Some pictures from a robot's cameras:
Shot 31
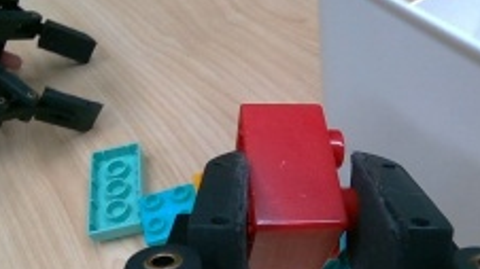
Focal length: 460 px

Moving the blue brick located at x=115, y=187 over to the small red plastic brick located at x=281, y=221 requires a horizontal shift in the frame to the right.
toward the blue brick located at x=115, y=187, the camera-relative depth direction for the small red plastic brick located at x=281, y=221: farther
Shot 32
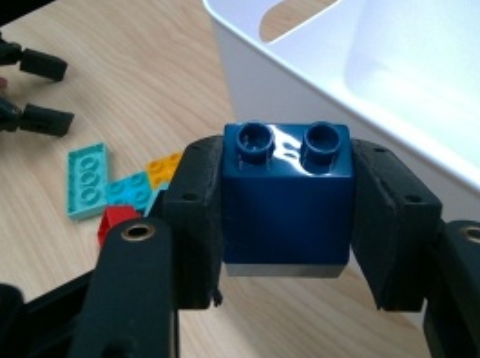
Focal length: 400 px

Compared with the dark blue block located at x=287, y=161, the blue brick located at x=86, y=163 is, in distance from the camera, farther.
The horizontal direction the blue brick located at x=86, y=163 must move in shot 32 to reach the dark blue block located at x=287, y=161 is right.
